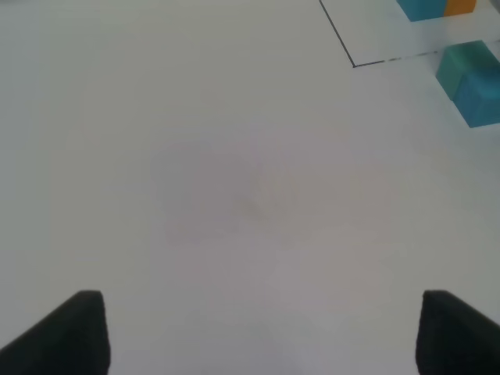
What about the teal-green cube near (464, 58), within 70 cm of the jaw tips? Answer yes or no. Yes
